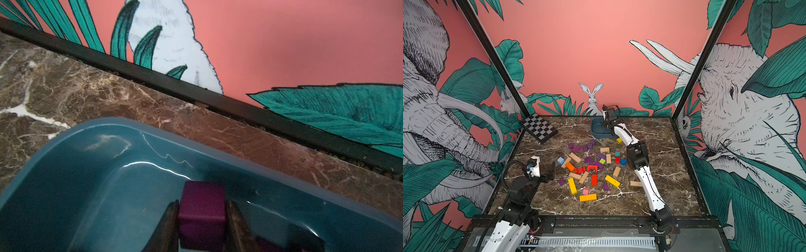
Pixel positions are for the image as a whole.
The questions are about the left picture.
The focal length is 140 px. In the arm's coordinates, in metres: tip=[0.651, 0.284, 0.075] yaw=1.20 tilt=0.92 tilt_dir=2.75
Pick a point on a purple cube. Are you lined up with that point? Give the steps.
Purple cube: at (202, 216)
Spot straight below the gripper: (200, 210)
Offset right in the image ~ 0.000 m
Offset up in the image ~ -0.002 m
Image right, in the arm's axes = (cos(yaw), sin(yaw)) = (cos(1.20), sin(1.20)) = (0.362, 0.932)
Image up, in the arm's axes = (-sin(yaw), cos(yaw)) = (-0.932, 0.362)
Move = offset right * image right + offset up * image up = 0.000 * (0.362, 0.932) + (-0.002) * (-0.932, 0.362) = (0.002, -0.001) m
Target = tip + move = (0.651, 0.284) + (0.002, -0.001) = (0.653, 0.283) m
Length of the move = sqrt(0.002**2 + (-0.001)**2) = 0.002 m
Lined up (within 0.02 m)? 0.002 < 0.02, so yes
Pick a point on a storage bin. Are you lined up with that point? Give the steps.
Storage bin: at (87, 174)
Spot straight below the gripper: (200, 210)
Offset right in the image ~ -0.093 m
Offset up in the image ~ 0.024 m
Image right, in the arm's axes = (cos(yaw), sin(yaw)) = (cos(1.20), sin(1.20)) = (0.362, 0.932)
Image up, in the arm's axes = (-sin(yaw), cos(yaw)) = (-0.932, 0.362)
Move = offset right * image right + offset up * image up = -0.093 * (0.362, 0.932) + 0.024 * (-0.932, 0.362) = (-0.056, -0.078) m
Target = tip + move = (0.651, 0.284) + (-0.056, -0.078) = (0.595, 0.206) m
Length of the move = sqrt((-0.056)**2 + (-0.078)**2) = 0.096 m
Lined up (within 0.02 m)? 0.096 >= 0.02, so no
